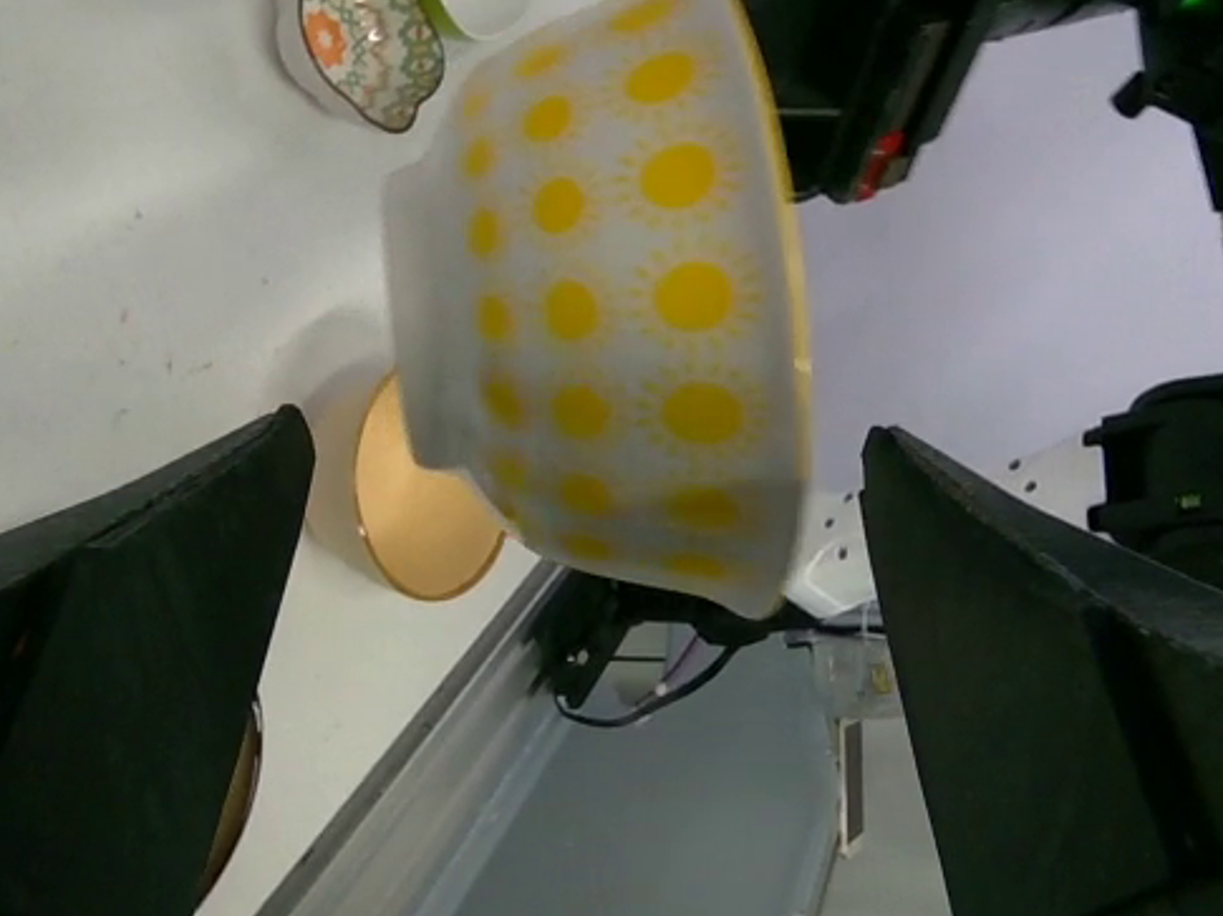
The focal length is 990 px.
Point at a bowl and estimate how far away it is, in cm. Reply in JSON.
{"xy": [593, 261], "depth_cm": 13.0}
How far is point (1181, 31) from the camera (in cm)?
25.9
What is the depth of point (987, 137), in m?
0.743
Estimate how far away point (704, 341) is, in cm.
12.4
